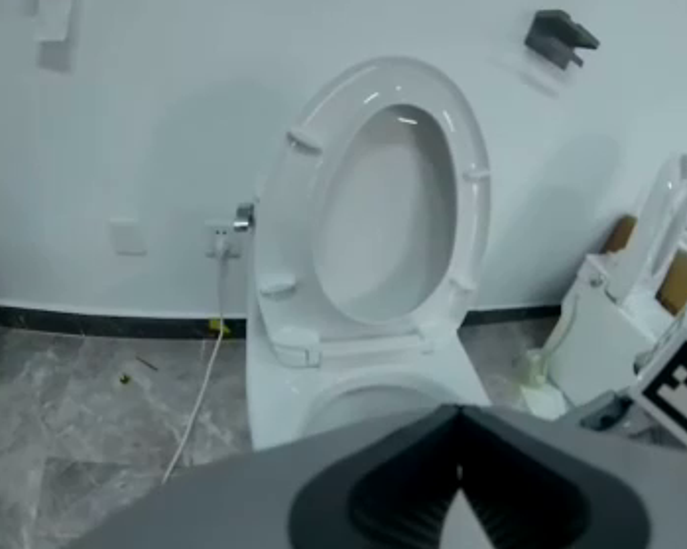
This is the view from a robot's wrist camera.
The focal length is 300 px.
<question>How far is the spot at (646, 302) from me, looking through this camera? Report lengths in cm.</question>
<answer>approx. 70.3 centimetres</answer>
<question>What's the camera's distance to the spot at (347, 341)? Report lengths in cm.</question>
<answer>approx. 48.3 centimetres</answer>
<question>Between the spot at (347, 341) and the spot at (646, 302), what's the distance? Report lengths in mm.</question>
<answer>approx. 1099 millimetres</answer>
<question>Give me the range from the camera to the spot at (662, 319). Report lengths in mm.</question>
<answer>approx. 667 millimetres</answer>
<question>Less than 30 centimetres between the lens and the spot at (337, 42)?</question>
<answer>no</answer>
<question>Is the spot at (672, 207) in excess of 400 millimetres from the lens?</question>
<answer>yes</answer>
